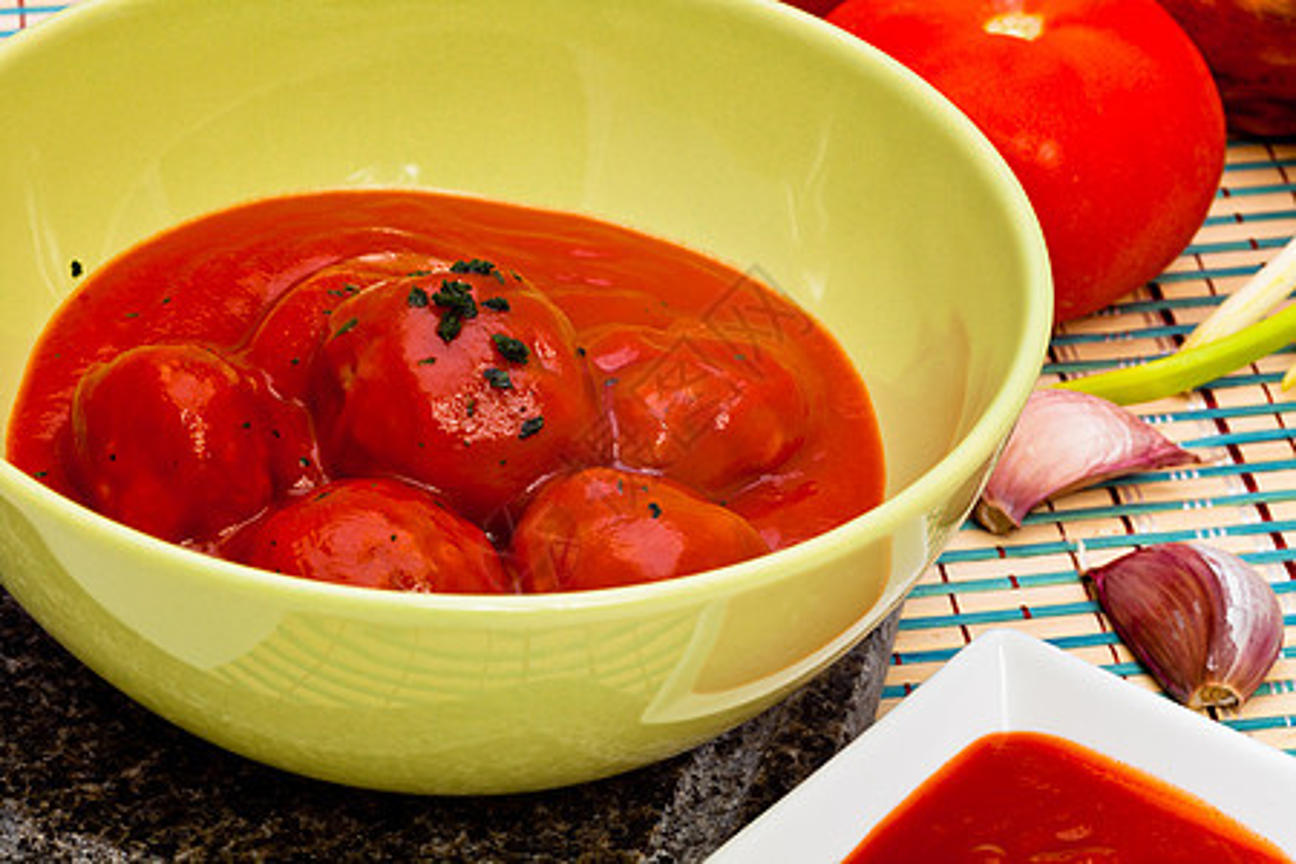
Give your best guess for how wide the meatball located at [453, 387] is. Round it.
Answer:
4 cm
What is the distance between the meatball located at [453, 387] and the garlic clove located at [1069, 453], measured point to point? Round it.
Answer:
13 cm
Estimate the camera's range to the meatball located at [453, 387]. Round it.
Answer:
32 cm
